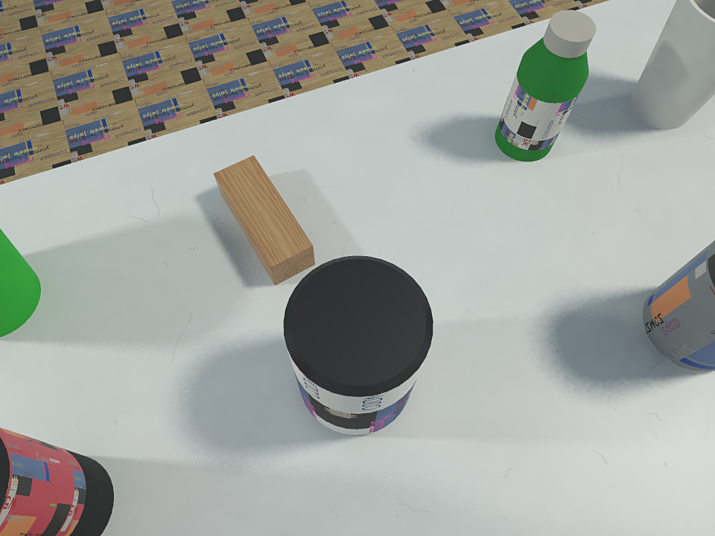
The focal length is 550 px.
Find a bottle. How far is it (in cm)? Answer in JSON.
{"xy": [546, 87], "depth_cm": 38.0}
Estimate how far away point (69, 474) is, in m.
0.283
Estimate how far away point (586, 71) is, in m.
0.381
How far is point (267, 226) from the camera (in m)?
0.385
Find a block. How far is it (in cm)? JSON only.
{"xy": [265, 219], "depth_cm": 38.7}
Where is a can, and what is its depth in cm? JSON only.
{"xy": [357, 342], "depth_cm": 26.3}
